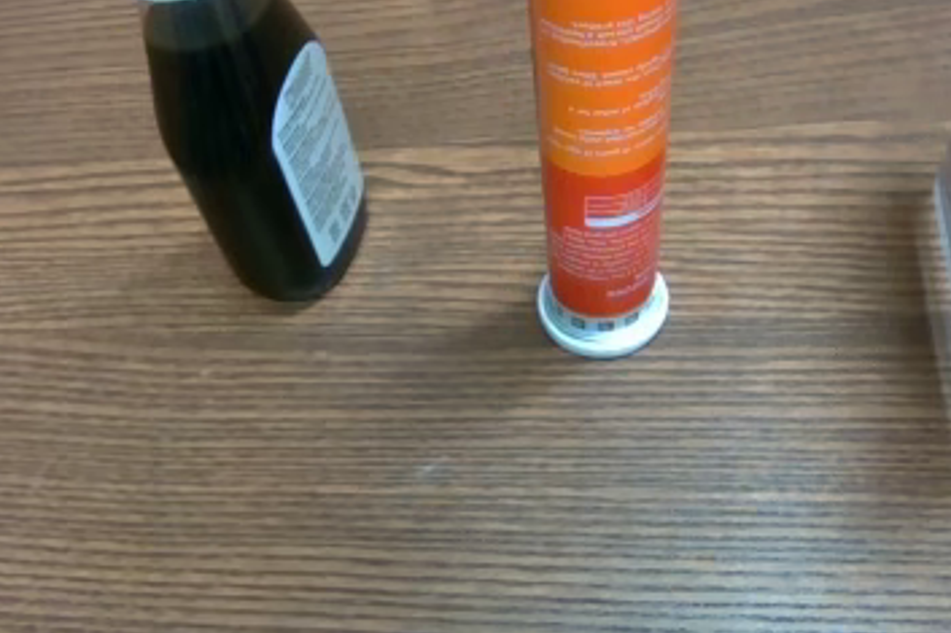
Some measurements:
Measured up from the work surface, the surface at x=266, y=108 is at 0.064 metres.
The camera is 0.191 metres above the work surface.
